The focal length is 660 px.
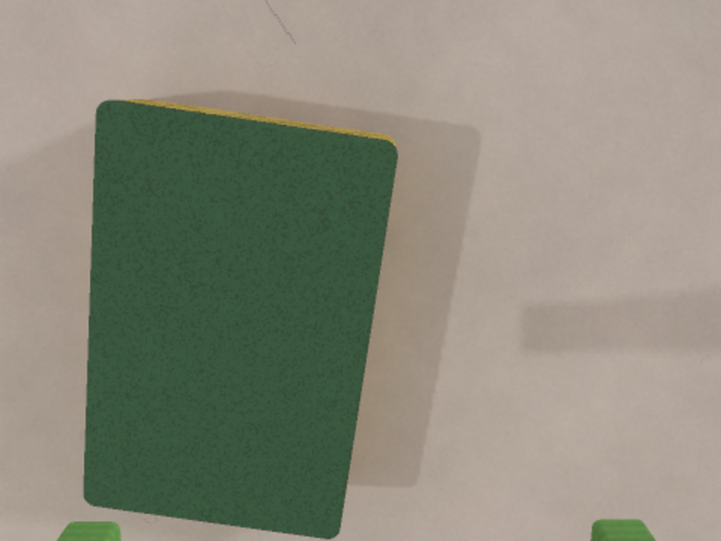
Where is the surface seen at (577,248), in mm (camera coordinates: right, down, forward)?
(64, -6, 194)

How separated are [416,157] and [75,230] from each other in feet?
0.340

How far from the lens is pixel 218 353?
17.6 centimetres

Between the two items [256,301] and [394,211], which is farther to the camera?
[394,211]

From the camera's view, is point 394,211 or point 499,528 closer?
point 394,211

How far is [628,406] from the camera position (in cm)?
20.7

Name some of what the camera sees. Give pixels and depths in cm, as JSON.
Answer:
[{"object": "sponge", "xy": [230, 313], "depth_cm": 17.3}]

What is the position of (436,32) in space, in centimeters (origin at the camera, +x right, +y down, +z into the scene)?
(2.1, -6.5, 18.0)

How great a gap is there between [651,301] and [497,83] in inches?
3.14

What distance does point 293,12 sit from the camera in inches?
7.08

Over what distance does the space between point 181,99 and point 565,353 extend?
0.137 m

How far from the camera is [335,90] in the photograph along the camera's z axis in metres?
0.185

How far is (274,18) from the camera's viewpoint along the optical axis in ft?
0.592

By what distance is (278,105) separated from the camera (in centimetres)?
18.6

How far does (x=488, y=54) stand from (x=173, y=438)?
0.449 ft

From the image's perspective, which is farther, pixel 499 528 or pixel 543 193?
pixel 499 528

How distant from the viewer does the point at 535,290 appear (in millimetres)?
198

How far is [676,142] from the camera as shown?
0.185 metres
